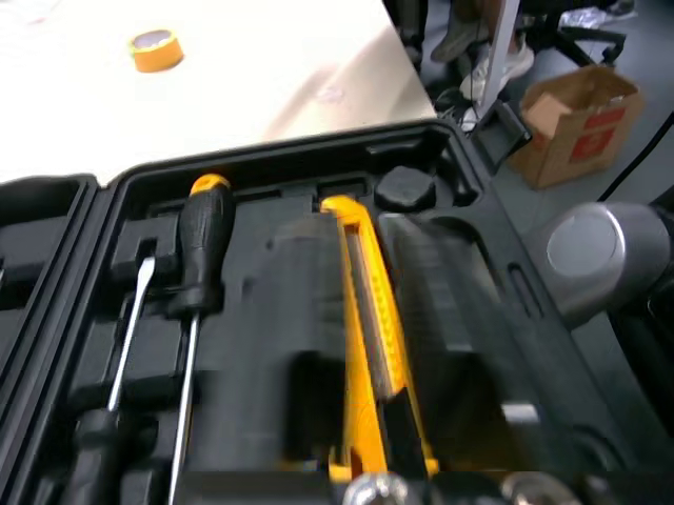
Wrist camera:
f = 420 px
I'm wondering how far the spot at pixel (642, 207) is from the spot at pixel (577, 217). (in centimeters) 4.4cm
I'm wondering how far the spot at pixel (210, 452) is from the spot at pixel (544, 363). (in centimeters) 11.3cm
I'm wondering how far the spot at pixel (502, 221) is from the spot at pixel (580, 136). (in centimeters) 102.5cm
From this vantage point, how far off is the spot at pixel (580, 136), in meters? 1.007m
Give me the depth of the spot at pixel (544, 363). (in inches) 5.2in
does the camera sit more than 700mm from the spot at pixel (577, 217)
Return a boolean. False
